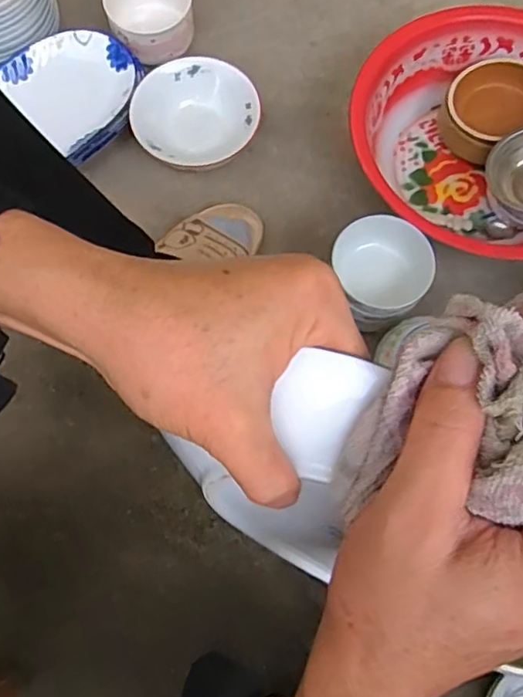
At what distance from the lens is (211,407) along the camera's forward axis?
0.213m

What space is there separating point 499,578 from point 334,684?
0.072 m

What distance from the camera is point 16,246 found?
21.9 centimetres

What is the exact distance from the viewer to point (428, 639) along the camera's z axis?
200mm

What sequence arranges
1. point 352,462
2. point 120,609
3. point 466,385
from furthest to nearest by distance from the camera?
1. point 120,609
2. point 352,462
3. point 466,385

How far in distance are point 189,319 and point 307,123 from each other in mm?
752

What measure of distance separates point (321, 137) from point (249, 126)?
0.125 meters

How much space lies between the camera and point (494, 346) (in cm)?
20.4

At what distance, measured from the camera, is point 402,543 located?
7.99 inches

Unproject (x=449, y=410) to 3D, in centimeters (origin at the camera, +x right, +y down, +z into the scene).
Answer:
(6.3, 2.1, 20.4)

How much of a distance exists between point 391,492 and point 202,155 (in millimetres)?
728

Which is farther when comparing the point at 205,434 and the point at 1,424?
the point at 1,424

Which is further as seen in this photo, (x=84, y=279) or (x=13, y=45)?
(x=13, y=45)

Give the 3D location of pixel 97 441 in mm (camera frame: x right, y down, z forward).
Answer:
(-230, 130, 831)

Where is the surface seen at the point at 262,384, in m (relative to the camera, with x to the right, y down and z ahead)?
(0.000, 0.014, 0.226)

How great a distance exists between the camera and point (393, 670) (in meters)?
0.208

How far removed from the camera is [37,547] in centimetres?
80.1

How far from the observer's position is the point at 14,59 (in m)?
0.818

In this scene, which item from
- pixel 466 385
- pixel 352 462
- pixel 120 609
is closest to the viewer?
pixel 466 385

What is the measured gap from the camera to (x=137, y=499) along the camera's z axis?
0.818 m

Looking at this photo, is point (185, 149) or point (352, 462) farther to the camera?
point (185, 149)

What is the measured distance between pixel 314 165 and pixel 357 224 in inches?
8.71

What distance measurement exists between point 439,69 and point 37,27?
59.4 centimetres
